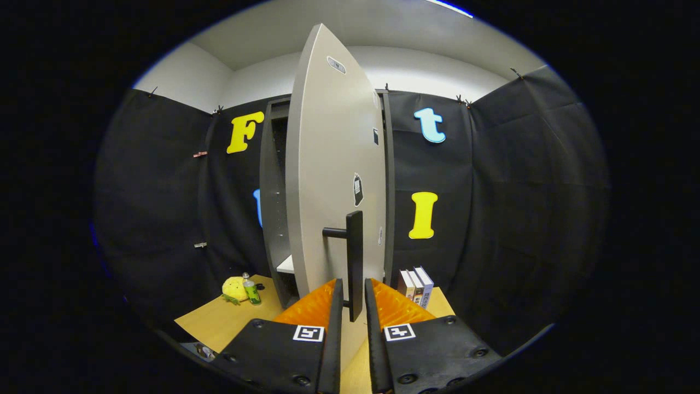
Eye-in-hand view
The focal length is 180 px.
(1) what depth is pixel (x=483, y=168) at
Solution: 32.6 in.
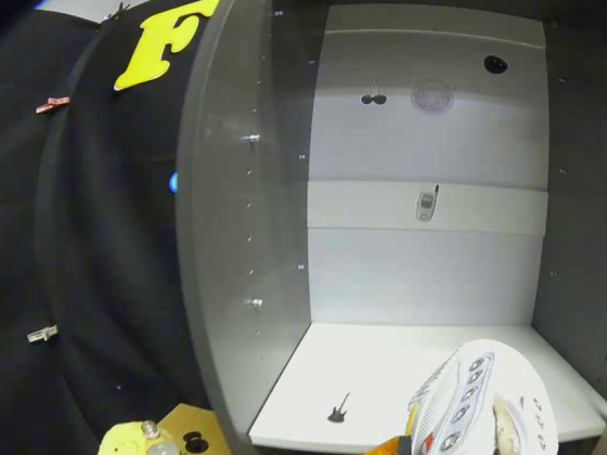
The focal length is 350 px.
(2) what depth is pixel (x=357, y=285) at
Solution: 19.6 in.
